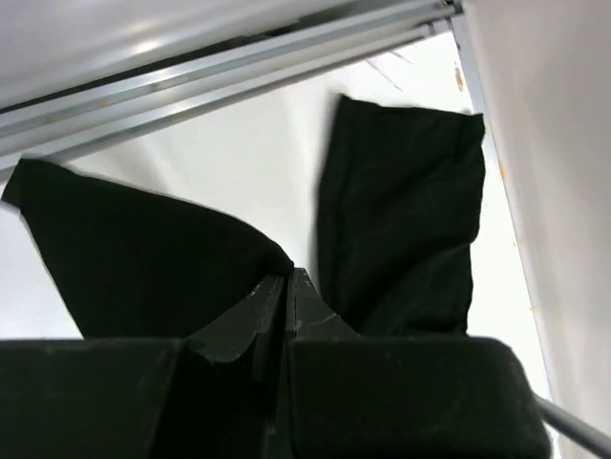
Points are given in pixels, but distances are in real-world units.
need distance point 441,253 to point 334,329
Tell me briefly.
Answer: About 38.9 centimeters.
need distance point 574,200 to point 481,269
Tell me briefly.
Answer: About 13.1 centimeters.
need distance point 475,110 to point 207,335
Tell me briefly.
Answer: About 47.7 centimeters.
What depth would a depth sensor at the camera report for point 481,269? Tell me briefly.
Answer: 48.6 centimeters from the camera.
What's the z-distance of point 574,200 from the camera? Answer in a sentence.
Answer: It's 42.8 centimeters away.
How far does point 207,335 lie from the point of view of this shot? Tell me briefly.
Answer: Approximately 8.0 centimeters.
